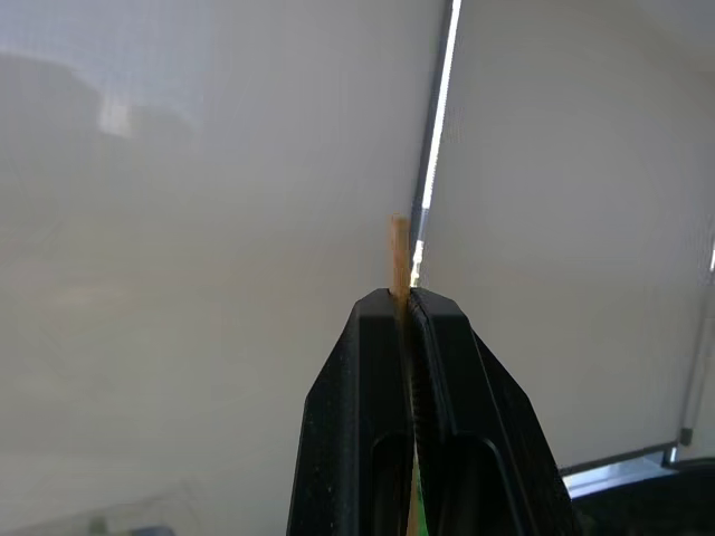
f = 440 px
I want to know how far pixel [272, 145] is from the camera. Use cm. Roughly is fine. 53
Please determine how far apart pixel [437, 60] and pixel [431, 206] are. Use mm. 205
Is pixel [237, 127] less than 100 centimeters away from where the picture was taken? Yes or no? yes
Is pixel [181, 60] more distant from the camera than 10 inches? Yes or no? yes
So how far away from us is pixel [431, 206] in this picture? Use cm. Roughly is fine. 67
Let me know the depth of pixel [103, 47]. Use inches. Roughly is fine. 16
